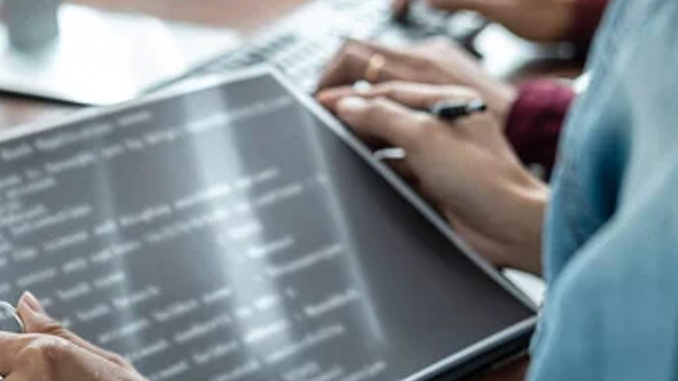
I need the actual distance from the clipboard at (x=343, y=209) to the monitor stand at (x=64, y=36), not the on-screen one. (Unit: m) Approx. 0.43 m
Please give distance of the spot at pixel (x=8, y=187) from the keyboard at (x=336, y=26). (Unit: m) Approx. 0.47 m
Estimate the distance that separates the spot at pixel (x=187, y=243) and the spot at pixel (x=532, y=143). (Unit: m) Approx. 0.31 m
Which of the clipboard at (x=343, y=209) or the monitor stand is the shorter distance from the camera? The clipboard
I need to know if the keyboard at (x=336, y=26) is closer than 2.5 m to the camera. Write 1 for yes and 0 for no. 1
